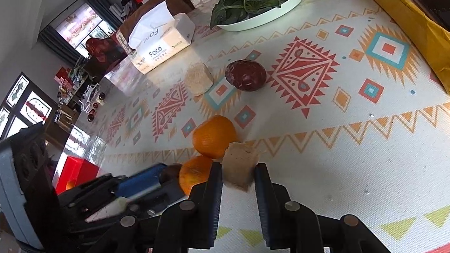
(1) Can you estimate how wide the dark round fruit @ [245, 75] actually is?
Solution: Approx. 3.0 centimeters.
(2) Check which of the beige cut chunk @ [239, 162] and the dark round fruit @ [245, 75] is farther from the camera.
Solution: The dark round fruit.
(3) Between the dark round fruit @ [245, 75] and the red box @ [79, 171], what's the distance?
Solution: Approx. 33.2 centimeters.
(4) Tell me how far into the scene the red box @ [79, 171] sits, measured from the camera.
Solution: Approx. 25.8 centimeters.
